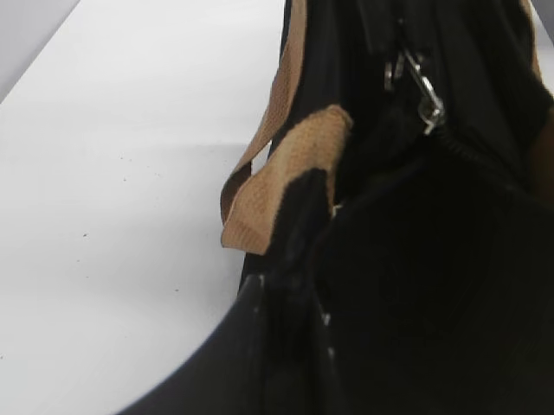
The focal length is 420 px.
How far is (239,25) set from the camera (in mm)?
466

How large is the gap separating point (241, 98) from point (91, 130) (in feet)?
0.42

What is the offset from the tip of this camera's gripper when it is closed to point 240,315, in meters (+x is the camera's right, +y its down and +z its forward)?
(-0.011, -0.006, -0.027)

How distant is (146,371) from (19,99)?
30.7 centimetres

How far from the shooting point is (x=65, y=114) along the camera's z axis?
0.37m

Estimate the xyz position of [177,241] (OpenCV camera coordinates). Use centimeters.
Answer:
(-6.5, 2.9, 26.9)

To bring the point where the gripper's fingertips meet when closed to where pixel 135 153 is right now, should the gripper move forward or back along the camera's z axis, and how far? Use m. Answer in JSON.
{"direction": "forward", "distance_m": 0.215}

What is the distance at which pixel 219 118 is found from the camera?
0.36 meters

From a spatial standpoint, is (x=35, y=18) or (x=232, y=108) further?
(x=35, y=18)

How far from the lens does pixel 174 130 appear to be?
0.35 m

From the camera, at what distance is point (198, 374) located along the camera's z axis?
0.07 metres

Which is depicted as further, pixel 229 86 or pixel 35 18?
pixel 35 18

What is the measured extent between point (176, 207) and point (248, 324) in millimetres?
215

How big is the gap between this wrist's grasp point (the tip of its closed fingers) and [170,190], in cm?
20.6

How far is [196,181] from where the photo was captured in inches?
12.32

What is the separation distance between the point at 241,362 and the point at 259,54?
390 millimetres

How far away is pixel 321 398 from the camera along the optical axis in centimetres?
6.5

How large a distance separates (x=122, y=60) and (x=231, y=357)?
1.373 ft

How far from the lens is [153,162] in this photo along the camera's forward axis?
0.33 metres

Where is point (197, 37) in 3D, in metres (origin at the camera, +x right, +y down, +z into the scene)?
(-0.087, -0.169, 0.455)

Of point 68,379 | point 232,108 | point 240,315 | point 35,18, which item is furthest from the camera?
point 35,18

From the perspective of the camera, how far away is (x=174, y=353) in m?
0.22

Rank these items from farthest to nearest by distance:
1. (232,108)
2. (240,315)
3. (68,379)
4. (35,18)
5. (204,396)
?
(35,18) → (232,108) → (68,379) → (240,315) → (204,396)

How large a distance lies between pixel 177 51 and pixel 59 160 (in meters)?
0.17

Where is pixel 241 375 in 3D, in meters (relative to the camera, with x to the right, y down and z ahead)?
(-0.006, 0.030, 0.071)

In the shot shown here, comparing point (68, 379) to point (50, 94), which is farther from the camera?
point (50, 94)

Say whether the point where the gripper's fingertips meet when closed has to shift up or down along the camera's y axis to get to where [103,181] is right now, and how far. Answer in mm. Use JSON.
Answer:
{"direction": "up", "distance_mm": 43}
